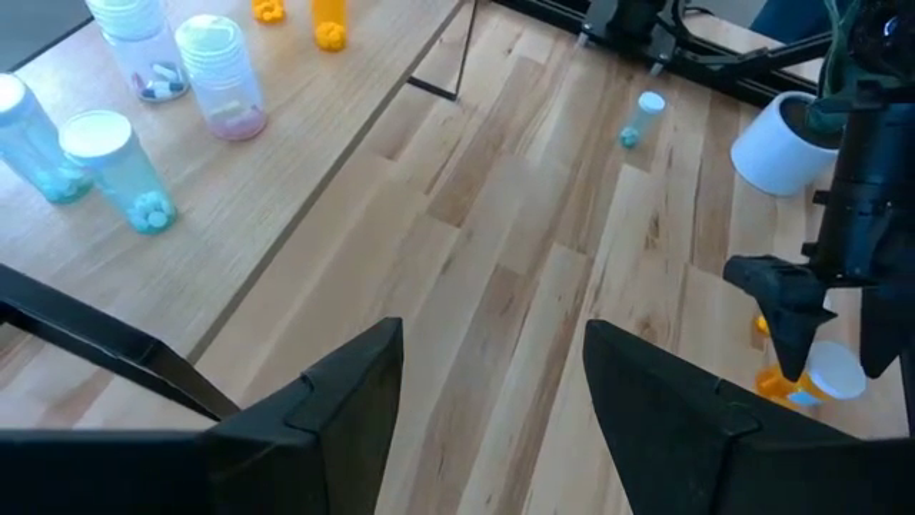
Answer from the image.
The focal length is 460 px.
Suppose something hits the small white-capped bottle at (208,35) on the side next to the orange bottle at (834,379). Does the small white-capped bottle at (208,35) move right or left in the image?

left

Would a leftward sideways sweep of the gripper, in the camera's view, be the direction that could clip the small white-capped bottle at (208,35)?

yes

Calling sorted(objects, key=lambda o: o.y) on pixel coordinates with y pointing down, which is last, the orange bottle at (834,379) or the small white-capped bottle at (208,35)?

the orange bottle

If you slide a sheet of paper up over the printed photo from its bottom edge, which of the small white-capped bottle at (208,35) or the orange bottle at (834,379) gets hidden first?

the orange bottle

